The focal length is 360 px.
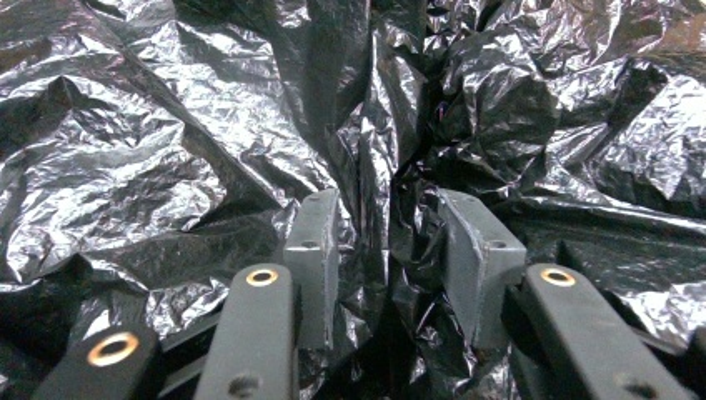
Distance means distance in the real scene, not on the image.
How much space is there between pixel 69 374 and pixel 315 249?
0.044 meters

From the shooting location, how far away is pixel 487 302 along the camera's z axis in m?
0.078

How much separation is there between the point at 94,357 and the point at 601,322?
80 mm

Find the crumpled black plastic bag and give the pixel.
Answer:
(207, 142)

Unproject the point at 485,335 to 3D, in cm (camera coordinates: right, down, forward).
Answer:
(3.0, 3.0, 8.0)

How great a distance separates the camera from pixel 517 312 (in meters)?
0.072

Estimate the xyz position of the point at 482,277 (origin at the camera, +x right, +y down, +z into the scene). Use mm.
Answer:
(28, 16, 77)

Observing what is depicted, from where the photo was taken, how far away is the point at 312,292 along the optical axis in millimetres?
78

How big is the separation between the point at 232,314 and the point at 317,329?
0.024m

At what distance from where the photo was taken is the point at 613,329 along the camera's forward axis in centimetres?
5.7

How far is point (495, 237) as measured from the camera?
79 mm

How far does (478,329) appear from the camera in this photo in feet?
0.263

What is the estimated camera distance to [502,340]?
3.16 inches

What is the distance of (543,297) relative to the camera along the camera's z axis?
0.065 metres
